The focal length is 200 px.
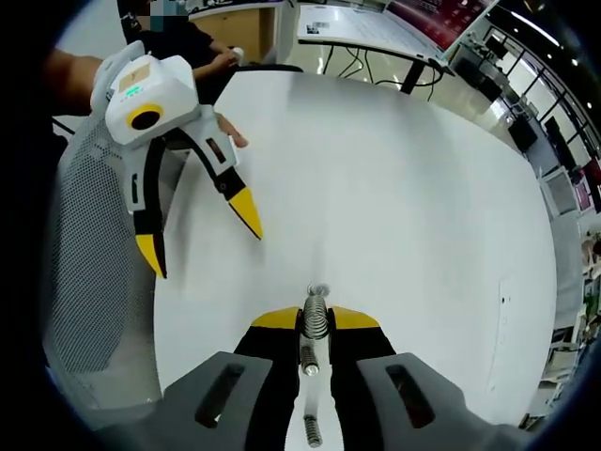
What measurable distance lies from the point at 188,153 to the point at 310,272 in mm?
257

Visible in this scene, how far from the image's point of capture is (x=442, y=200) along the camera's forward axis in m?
0.272

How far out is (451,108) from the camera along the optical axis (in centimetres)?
163.7

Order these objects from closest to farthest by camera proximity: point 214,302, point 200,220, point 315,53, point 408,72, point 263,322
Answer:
point 263,322 < point 214,302 < point 200,220 < point 408,72 < point 315,53

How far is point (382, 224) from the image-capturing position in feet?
0.810

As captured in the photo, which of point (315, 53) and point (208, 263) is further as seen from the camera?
point (315, 53)

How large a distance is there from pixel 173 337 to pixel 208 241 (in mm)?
136

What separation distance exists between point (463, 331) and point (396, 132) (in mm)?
357

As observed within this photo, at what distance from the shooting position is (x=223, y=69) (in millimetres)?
573

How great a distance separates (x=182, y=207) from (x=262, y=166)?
4.87 inches

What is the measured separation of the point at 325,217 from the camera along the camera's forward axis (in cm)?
24.2

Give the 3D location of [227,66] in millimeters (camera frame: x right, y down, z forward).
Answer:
(-326, -630, 574)

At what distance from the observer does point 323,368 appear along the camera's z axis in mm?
179

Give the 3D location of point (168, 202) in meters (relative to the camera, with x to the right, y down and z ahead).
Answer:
(-0.201, -0.028, 0.235)

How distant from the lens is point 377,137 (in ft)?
0.989

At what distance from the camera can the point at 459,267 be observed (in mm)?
236

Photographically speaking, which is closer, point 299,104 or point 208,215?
point 208,215
